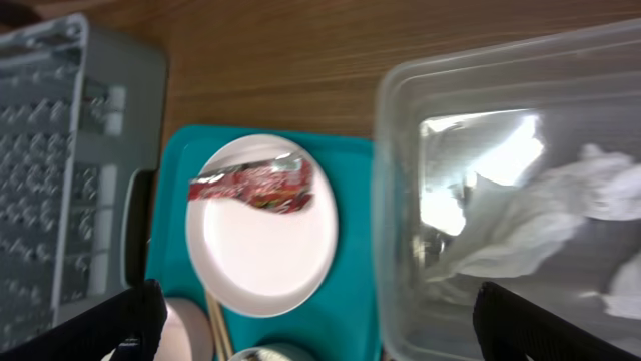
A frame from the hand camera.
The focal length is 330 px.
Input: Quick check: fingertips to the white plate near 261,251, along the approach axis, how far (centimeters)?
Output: Approximately 21.7 centimeters.
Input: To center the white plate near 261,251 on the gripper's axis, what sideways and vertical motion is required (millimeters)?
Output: 62 millimeters to the left and 146 millimeters down.
